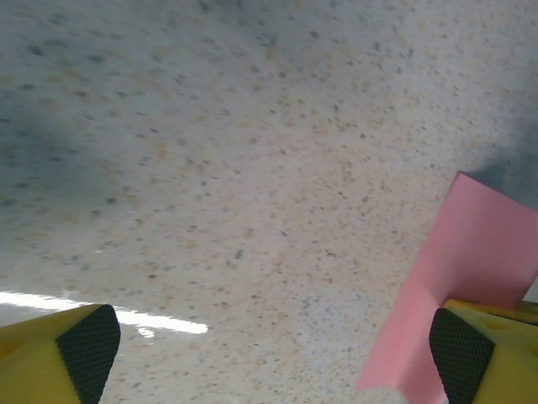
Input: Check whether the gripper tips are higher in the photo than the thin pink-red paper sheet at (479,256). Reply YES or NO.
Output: NO
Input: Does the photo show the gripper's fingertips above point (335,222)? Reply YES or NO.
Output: NO
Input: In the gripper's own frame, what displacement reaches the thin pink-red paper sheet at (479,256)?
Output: right 158 millimeters, down 77 millimeters, forward 138 millimeters
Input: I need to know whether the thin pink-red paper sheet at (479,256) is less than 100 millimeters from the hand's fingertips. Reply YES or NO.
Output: NO
